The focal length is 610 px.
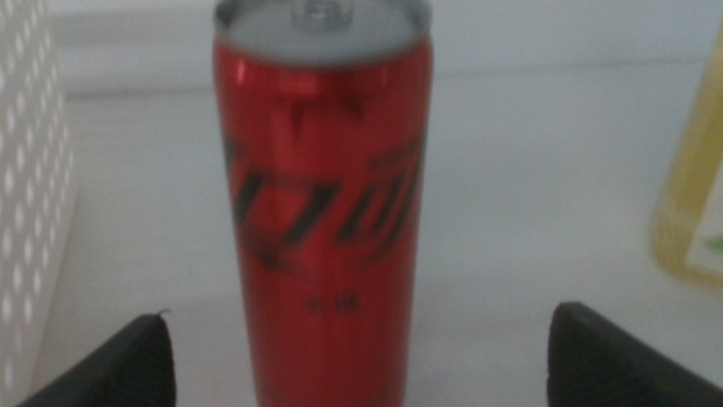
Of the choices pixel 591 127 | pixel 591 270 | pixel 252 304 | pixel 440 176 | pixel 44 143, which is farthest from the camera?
pixel 591 127

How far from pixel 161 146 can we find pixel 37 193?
0.451 ft

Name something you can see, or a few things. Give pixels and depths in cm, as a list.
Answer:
- tea bottle (720, 157): 25.3 cm
- can (322, 198): 14.7 cm

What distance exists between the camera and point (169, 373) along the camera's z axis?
11.5 cm

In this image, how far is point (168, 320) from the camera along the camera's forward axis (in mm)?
266

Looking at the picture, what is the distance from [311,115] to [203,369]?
15.2 cm

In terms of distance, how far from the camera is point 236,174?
15.4 cm

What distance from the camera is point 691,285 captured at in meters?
0.29

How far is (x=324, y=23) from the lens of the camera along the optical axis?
14.4 cm

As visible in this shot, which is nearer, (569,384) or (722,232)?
(569,384)

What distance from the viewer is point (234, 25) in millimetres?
141

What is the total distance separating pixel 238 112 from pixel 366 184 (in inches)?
1.35

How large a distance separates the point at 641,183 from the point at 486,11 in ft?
0.56

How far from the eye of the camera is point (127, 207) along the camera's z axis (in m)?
0.33

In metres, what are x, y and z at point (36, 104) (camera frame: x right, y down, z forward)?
(-0.132, -0.040, 0.248)

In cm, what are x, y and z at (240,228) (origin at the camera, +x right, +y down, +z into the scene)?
(-3.3, 0.7, 16.8)

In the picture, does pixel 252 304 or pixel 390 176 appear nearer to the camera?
pixel 390 176

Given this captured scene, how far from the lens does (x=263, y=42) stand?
13.4cm
